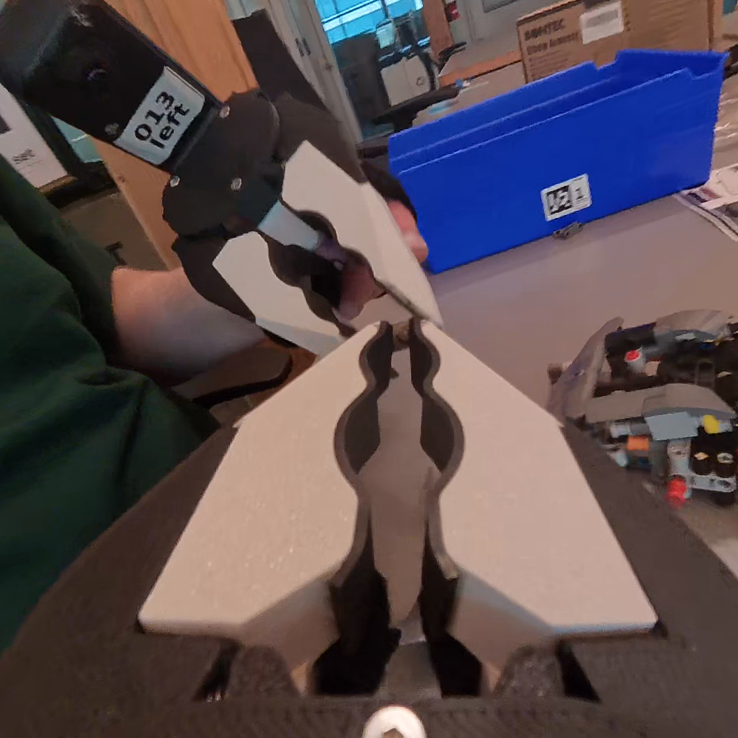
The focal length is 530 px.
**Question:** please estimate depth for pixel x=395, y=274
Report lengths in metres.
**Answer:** 0.191 metres.

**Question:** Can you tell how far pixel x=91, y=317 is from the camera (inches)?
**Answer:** 15.4 inches.

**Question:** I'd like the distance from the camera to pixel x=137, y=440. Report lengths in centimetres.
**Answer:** 31.1 centimetres.

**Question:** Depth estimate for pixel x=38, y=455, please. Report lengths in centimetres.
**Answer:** 25.8 centimetres.

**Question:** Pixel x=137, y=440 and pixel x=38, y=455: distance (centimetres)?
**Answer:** 5.8 centimetres.

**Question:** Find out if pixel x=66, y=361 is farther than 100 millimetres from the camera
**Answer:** Yep.

